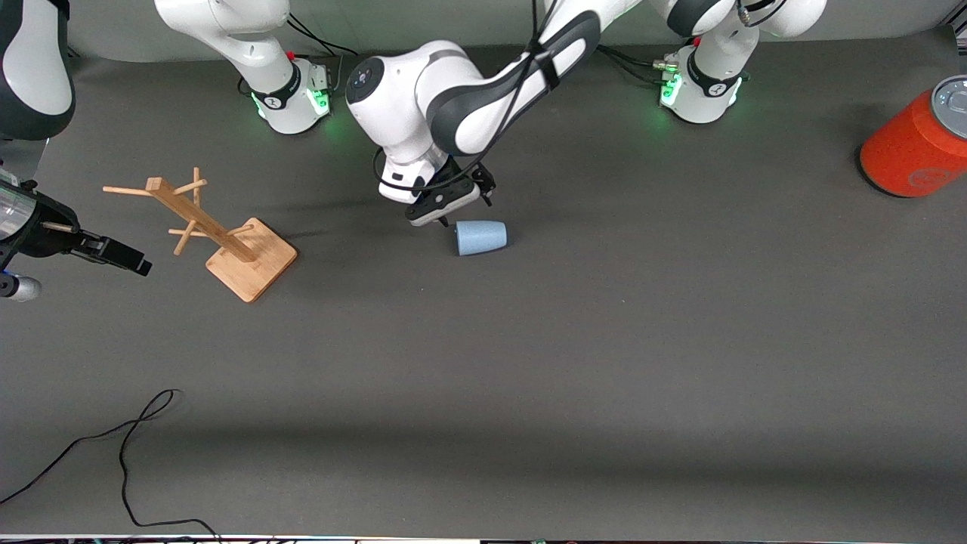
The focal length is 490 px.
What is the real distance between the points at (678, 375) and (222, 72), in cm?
138.9
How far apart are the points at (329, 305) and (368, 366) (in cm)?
16.8
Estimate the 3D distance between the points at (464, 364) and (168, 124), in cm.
101.4
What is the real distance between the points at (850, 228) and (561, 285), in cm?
66.2
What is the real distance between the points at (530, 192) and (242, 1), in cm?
69.4
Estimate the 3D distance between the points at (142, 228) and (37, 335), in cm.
31.7
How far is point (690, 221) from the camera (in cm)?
113.2
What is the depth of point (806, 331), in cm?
103.3
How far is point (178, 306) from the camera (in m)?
1.12
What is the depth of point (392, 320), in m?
1.08
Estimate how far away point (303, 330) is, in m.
1.08
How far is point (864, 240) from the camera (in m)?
1.09
